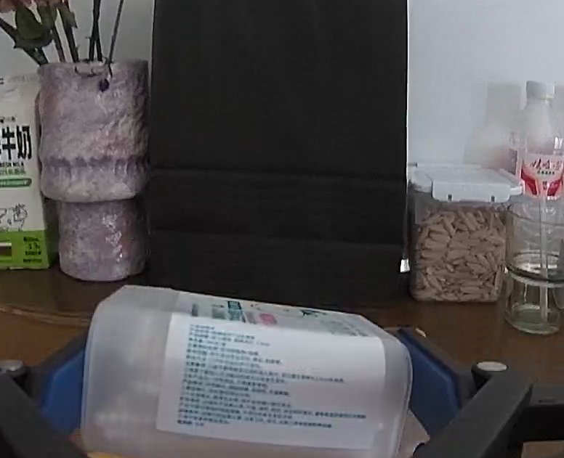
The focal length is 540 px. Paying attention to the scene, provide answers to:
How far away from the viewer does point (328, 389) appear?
118 mm

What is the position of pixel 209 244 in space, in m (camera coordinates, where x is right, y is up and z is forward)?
(-0.072, -0.015, 0.537)

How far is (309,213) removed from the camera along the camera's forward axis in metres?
0.515

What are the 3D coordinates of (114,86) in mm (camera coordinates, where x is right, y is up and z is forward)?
(-169, 144, 517)

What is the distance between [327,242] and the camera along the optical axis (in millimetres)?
518

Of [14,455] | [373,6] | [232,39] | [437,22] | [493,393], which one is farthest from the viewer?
[437,22]

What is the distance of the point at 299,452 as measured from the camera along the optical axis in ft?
0.381

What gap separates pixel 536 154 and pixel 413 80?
6.22 inches

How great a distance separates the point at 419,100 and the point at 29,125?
442 mm

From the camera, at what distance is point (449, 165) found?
57.8 cm

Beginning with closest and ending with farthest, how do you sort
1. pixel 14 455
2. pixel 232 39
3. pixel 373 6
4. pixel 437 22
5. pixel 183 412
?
pixel 14 455 < pixel 183 412 < pixel 373 6 < pixel 232 39 < pixel 437 22

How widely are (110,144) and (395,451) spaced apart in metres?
0.477

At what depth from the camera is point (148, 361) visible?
0.367 feet

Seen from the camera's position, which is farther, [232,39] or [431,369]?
[232,39]

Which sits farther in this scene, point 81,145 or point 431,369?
point 81,145

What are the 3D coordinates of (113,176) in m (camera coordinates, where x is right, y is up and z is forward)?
(-0.174, 0.054, 0.540)

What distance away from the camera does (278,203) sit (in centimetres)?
51.9

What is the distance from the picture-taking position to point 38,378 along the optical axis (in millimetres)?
99

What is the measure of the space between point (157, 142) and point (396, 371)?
1.456 feet

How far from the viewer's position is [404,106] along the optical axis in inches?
18.33

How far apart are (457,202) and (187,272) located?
0.277 metres

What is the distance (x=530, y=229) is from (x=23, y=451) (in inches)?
19.21

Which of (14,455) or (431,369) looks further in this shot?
(431,369)
